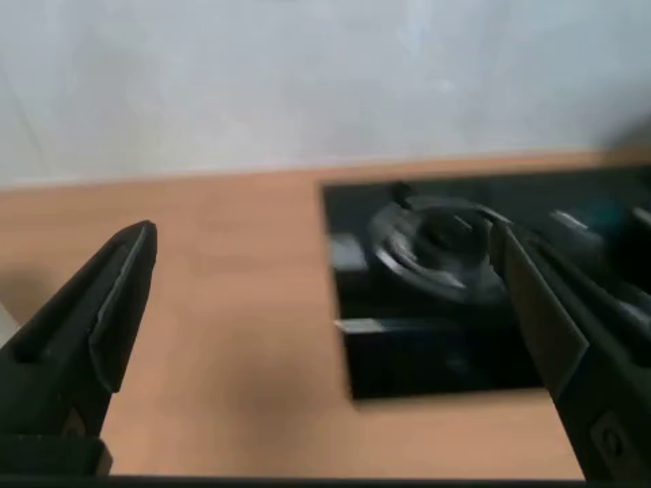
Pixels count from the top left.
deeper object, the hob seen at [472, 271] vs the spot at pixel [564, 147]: The spot at pixel [564, 147]
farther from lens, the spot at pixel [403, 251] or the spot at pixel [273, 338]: The spot at pixel [403, 251]
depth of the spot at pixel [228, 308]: 54.5 cm
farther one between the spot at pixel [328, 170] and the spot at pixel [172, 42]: The spot at pixel [328, 170]
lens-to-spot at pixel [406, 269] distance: 58.8 cm
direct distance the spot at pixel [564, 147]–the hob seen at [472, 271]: 42.2 cm
